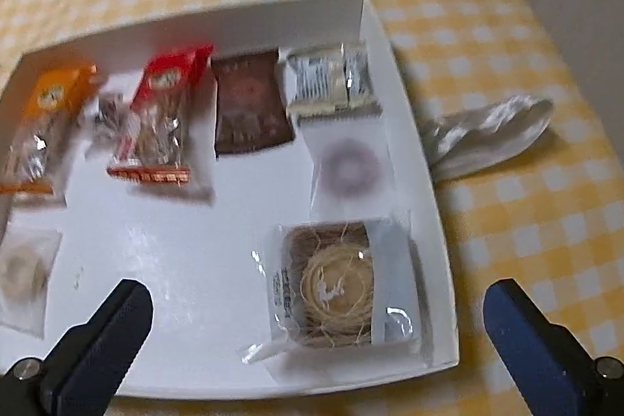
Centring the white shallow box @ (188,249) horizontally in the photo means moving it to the right.
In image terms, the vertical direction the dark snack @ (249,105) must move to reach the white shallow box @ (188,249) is down.
